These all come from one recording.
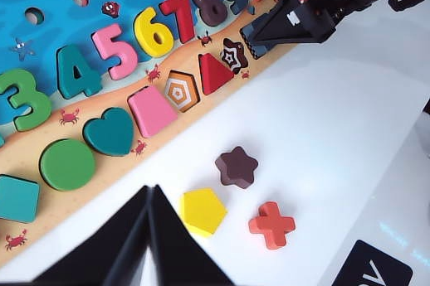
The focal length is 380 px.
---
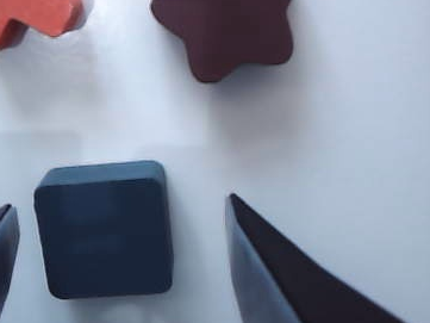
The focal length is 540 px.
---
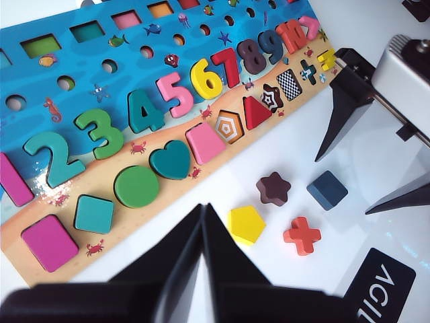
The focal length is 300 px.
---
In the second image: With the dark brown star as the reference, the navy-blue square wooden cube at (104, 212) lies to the left in the picture.
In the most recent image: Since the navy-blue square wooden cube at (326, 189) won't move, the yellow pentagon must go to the right in the image to meet it.
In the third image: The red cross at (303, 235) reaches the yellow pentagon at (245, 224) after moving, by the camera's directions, 5.9 centimeters to the left, 1.6 centimeters up and 2.6 centimeters back.
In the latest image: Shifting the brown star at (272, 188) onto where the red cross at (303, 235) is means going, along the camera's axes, 3.0 centimeters to the right, 4.6 centimeters down and 0.7 centimeters back.
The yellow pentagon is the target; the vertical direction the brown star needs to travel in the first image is down.
